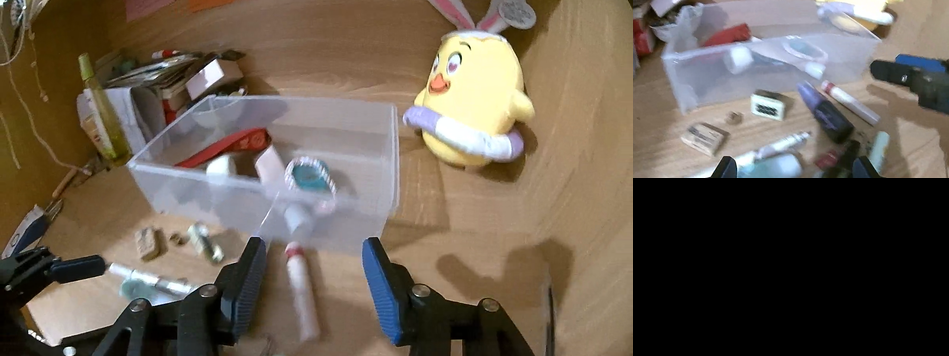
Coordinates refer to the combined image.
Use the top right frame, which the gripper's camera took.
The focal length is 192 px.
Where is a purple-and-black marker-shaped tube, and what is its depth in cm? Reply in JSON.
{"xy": [825, 114], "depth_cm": 19.5}
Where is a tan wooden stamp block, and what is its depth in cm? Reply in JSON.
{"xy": [704, 137], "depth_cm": 17.0}
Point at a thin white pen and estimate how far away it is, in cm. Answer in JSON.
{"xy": [745, 160], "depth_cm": 16.2}
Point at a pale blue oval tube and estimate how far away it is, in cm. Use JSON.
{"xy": [769, 177], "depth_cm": 15.1}
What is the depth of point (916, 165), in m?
0.186
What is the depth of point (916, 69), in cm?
12.4
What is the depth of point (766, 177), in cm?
15.0
